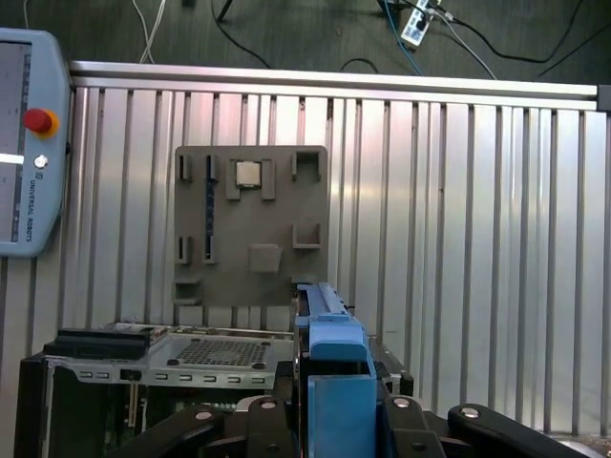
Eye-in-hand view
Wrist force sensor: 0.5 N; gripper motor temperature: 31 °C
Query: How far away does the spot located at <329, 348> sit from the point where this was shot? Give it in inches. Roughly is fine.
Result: About 5 inches.
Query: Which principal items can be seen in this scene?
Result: Teach pendant, grey holder tray, computer chassis, gripper, ribbed metal table, cables
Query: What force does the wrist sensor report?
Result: 0.5 N
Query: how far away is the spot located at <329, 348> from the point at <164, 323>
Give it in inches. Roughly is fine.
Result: About 18 inches.
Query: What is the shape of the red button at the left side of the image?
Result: Round
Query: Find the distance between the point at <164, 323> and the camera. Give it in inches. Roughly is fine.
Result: About 20 inches.
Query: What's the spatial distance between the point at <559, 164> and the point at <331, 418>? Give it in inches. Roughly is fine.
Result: About 22 inches.
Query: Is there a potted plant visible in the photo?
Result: No
